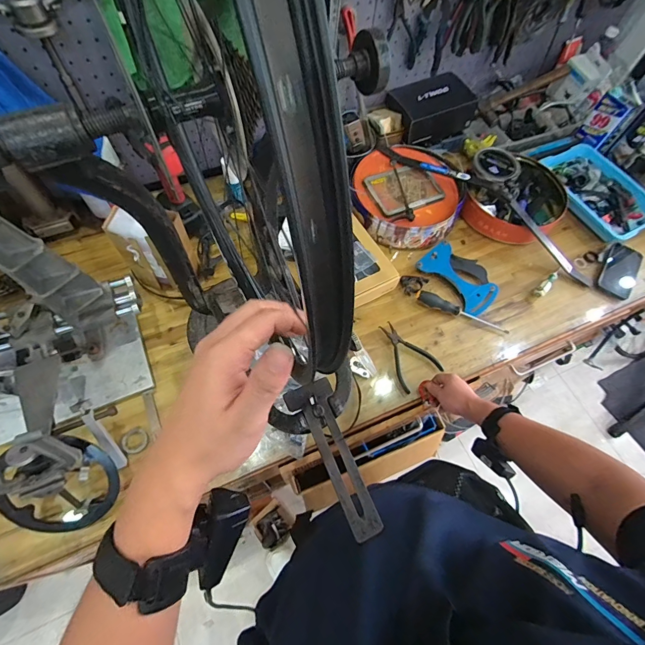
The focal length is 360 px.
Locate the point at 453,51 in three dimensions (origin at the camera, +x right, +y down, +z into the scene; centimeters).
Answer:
(34.5, -71.6, 94.6)

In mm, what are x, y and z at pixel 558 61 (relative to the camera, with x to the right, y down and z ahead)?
(736, -815, 1117)

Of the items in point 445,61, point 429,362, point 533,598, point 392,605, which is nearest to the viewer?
point 533,598

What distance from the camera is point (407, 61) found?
0.94m

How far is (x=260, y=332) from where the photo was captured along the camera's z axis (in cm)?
24.7

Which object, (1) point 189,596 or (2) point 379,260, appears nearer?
(2) point 379,260

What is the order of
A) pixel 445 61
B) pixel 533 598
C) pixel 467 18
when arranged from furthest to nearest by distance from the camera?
pixel 445 61 > pixel 467 18 > pixel 533 598

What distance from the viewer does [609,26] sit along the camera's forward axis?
1.06 meters

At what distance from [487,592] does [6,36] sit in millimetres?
1010

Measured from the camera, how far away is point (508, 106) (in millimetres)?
1107

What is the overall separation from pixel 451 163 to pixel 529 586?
100.1 cm

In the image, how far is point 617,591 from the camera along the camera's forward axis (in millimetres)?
209

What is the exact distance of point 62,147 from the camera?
301mm

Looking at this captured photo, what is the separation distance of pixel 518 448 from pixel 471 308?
416 millimetres

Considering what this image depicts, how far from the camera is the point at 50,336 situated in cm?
66.2

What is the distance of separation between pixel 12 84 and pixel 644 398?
8.040 ft

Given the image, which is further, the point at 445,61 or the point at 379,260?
the point at 445,61

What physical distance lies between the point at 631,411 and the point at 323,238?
2119mm

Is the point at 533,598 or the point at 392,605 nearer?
the point at 533,598

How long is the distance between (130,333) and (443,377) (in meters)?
0.67

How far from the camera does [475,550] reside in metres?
0.28

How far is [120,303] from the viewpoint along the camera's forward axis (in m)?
0.70

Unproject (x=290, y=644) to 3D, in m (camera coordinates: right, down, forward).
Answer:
(-0.025, 0.251, 0.279)
